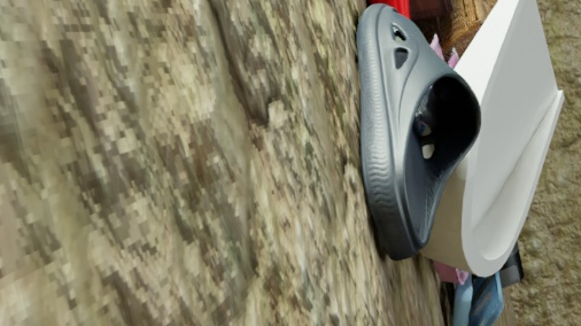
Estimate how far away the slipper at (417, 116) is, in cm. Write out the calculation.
Opposite edges: (393, 7), (401, 260)
Physical size across the line of sight ≈ 19.1 cm
Size in the image = √((401 − 393)² + (260 − 7)²) = 253 px
Focal length ≈ 1050 px
Distance from the camera = focal length × physical size ÷ size in the image = 1050 × 19.1 ÷ 253 = 79.3 cm
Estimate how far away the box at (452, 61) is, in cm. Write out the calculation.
Opposite edges: (437, 36), (445, 282)
Physical size across the line of sight ≈ 23.8 cm
Size in the image = √((445 − 437)² + (282 − 36)²) = 246 px
Distance from the camera = focal length × physical size ÷ size in the image = 1050 × 23.8 ÷ 246 = 101.6 cm
